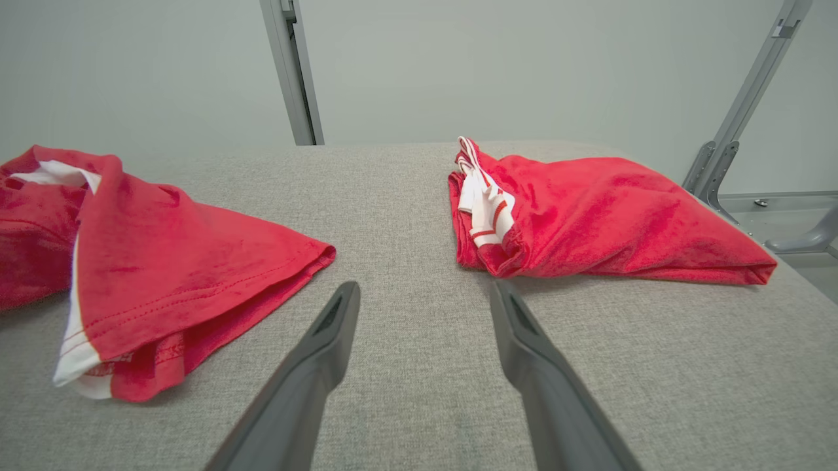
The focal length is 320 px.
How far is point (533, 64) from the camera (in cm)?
66.7
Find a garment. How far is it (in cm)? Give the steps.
Pixel: (152, 269)
Edges: (91, 397), (177, 188)
Size in the image = sqrt((177 - 91)**2 + (397 - 188)**2) = 226 px
Real size ~ 12.4 cm
Distance = focal length * real size / size in the image = 320 * 12.4 / 226 = 17.6 cm
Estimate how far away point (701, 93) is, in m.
0.73
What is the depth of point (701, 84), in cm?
71.5
